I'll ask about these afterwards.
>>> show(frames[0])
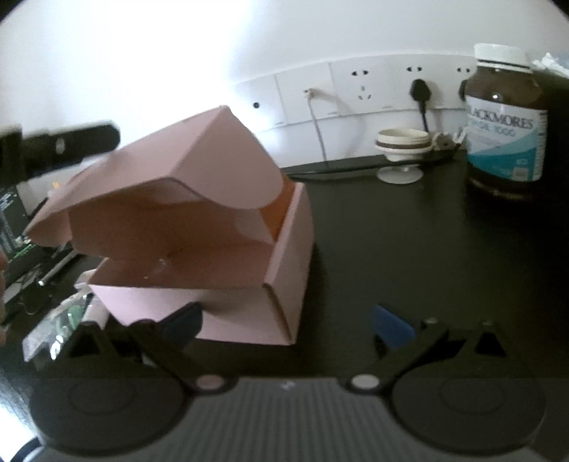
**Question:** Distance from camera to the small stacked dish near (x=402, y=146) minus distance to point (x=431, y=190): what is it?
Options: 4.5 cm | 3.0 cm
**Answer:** 4.5 cm

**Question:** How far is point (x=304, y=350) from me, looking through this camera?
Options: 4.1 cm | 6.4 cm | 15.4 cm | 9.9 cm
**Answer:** 15.4 cm

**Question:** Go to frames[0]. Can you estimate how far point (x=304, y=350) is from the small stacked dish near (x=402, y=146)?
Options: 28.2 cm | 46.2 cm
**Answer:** 28.2 cm

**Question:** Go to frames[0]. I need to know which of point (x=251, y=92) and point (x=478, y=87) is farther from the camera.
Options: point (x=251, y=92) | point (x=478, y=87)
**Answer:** point (x=251, y=92)

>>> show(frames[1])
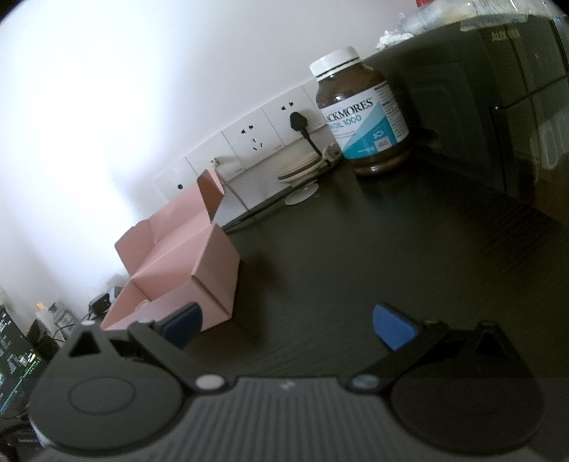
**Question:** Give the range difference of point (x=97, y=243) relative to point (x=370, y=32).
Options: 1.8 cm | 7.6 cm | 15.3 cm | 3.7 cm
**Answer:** 15.3 cm

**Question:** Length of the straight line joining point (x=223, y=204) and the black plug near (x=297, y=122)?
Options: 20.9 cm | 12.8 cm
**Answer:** 20.9 cm

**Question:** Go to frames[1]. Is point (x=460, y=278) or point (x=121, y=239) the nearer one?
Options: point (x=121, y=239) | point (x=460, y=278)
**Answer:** point (x=460, y=278)

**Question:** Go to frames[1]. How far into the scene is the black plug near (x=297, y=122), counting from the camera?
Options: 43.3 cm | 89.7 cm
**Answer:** 43.3 cm

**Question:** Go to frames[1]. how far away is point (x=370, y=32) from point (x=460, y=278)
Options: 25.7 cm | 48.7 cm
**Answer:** 48.7 cm

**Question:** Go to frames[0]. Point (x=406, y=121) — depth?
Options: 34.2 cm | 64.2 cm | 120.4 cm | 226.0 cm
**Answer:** 34.2 cm

